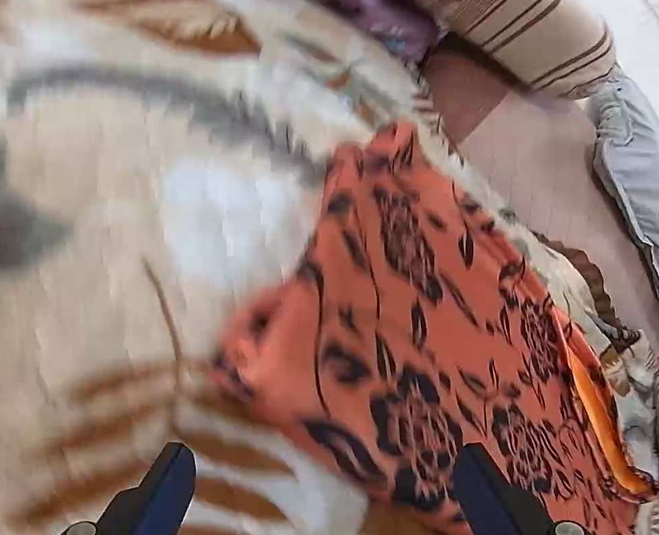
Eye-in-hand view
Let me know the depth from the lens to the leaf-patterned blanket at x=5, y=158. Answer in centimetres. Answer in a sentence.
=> By my estimate, the leaf-patterned blanket at x=5, y=158 is 13.9 cm from the camera.
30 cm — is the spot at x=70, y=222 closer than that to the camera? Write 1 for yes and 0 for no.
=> 1
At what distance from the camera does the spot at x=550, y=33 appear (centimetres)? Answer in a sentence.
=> The estimated depth of the spot at x=550, y=33 from the camera is 35.1 cm.
